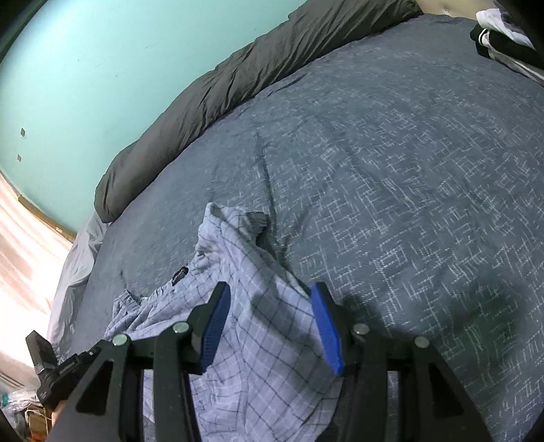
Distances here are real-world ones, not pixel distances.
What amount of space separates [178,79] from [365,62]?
85.9 cm

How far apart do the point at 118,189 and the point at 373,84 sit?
1012 millimetres

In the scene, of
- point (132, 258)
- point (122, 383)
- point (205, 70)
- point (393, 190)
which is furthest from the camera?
point (205, 70)

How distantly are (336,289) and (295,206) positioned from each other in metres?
0.097

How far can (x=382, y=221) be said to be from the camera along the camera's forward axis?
146 millimetres

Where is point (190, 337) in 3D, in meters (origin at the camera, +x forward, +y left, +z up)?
(0.071, 0.032, -0.046)

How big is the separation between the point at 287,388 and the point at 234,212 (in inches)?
6.03

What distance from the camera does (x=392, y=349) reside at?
6.3 cm

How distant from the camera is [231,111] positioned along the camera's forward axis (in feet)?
2.086

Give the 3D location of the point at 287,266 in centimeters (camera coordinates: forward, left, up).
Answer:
(17.4, -1.3, -3.8)

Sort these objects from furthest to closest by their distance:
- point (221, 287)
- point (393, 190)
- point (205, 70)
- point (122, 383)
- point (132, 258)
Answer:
point (205, 70)
point (132, 258)
point (393, 190)
point (221, 287)
point (122, 383)

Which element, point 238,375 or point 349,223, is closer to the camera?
point 238,375

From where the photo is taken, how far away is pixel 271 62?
1.779 feet

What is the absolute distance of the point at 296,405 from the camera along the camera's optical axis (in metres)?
0.092

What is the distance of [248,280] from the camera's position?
0.148 metres

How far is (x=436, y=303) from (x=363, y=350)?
2.89 inches

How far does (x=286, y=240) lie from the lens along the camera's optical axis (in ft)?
0.627

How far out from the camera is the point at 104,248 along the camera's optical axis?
0.774m

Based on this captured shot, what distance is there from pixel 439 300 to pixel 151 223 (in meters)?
0.564

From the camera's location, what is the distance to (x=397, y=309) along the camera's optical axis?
0.106 m

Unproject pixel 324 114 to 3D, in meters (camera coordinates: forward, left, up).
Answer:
(0.293, -0.081, 0.166)

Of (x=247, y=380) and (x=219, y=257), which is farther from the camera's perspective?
(x=219, y=257)

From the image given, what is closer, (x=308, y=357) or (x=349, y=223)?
(x=308, y=357)
